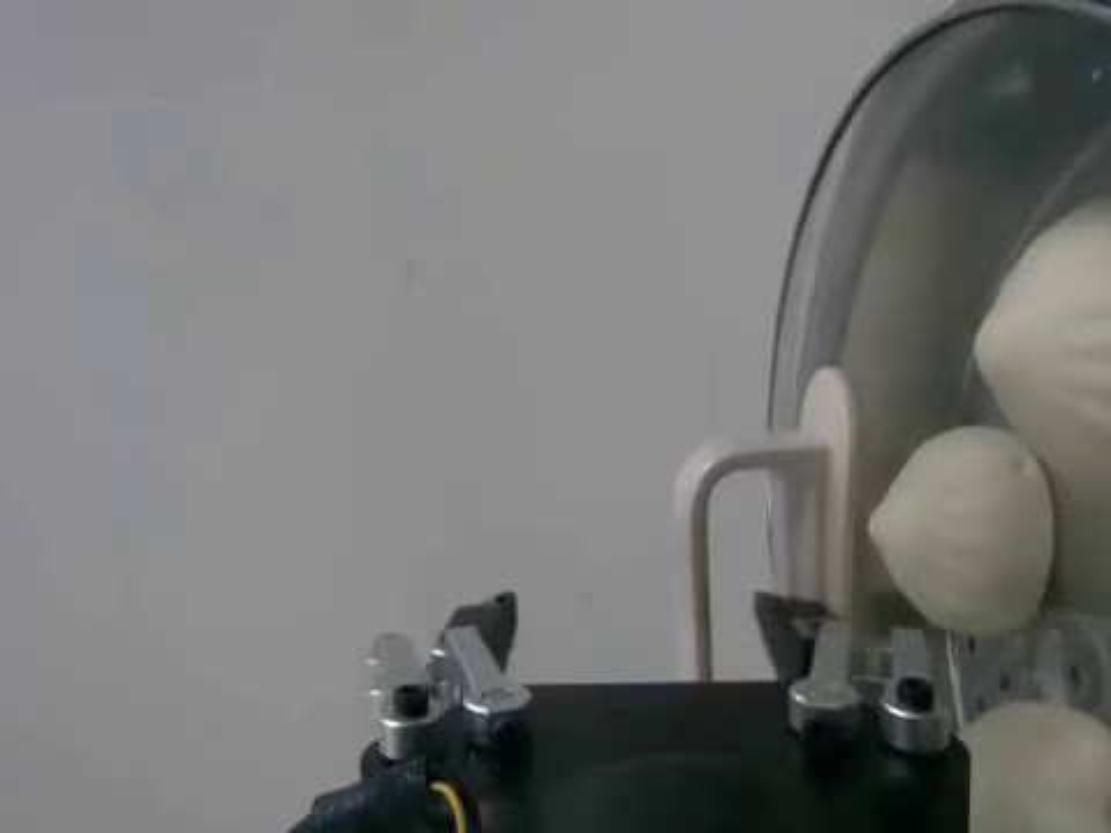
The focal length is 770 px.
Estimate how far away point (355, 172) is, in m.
0.539
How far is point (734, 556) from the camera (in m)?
0.536
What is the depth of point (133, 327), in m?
0.549
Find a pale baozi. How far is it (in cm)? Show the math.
Location: (959, 519)
Opposite edges: (961, 429), (961, 630)
Size in the image = 630 - 429 = 201 px
Physical size ≈ 7.4 cm
Depth = focal length * physical size / size in the image = 770 * 7.4 / 201 = 28.3 cm
